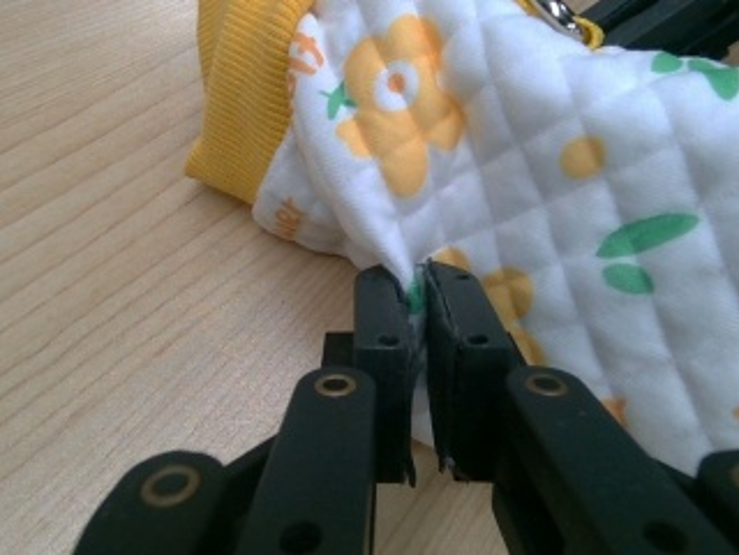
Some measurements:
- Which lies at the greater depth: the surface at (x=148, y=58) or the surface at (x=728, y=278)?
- The surface at (x=148, y=58).
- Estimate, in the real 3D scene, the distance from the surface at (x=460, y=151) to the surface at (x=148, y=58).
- 12.5 cm.
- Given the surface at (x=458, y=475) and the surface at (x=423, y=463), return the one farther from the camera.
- The surface at (x=423, y=463).
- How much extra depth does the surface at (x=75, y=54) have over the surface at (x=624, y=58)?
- 8.0 cm.
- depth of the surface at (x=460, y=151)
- 9.2 cm.
